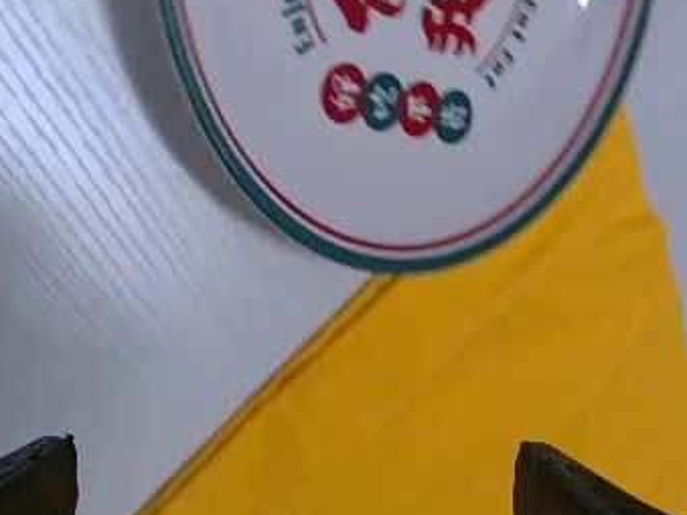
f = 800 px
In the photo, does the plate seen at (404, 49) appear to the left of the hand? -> no
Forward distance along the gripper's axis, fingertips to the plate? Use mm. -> 165
